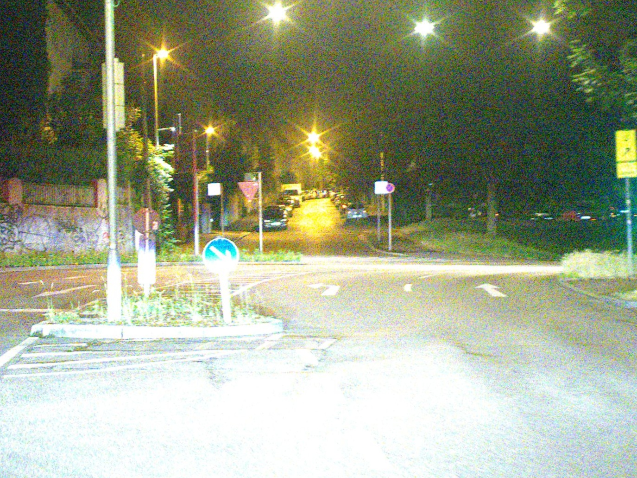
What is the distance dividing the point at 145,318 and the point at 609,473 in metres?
10.9

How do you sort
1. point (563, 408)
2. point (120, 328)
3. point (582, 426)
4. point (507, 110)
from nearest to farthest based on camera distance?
point (582, 426) < point (563, 408) < point (120, 328) < point (507, 110)

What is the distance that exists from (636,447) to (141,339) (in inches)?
358

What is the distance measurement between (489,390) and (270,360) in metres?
2.97

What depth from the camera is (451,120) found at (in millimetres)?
72804

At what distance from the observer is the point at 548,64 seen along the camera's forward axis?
7211 centimetres

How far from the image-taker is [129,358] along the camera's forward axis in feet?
52.2

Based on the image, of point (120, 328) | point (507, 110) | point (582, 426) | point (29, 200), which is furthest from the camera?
point (507, 110)

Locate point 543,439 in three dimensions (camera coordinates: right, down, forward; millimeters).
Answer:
(1481, 1312, 10500)

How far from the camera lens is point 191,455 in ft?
31.8

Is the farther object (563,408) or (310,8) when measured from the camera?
(310,8)

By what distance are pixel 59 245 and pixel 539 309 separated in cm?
2780

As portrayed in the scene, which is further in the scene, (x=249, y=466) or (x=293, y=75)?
(x=293, y=75)

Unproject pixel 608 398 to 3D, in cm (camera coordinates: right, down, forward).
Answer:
(231, 126, 1270)

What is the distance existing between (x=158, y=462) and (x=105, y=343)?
8.64 meters

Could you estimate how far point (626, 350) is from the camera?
16991mm

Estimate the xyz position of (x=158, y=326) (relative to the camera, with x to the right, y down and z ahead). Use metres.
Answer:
(-1.86, 1.01, 18.41)

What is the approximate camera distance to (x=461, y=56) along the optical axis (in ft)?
253

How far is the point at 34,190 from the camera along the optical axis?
161 ft

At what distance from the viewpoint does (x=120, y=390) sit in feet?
42.8

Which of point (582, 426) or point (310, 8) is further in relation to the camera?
point (310, 8)

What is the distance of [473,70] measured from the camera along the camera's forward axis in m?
74.2

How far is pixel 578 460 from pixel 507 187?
65.8 m
